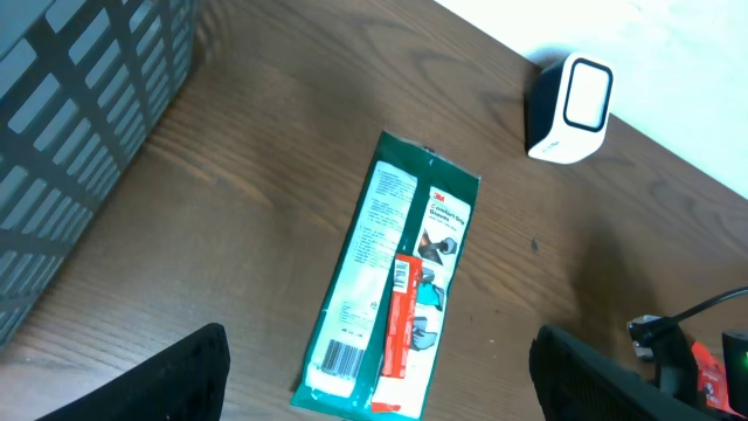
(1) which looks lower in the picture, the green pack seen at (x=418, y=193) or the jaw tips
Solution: the jaw tips
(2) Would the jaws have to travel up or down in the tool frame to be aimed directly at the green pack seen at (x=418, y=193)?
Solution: down
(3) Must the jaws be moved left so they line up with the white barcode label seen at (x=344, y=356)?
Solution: yep
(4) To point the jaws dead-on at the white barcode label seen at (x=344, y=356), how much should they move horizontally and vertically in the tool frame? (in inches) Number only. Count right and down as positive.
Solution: [-1.3, 8.5]
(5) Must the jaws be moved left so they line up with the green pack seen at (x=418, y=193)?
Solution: nope
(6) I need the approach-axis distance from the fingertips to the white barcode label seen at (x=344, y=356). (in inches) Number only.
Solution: 7.8
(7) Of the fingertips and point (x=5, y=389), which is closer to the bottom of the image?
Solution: point (x=5, y=389)
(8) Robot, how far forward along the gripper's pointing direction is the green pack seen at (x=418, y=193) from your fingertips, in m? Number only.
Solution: 0.329
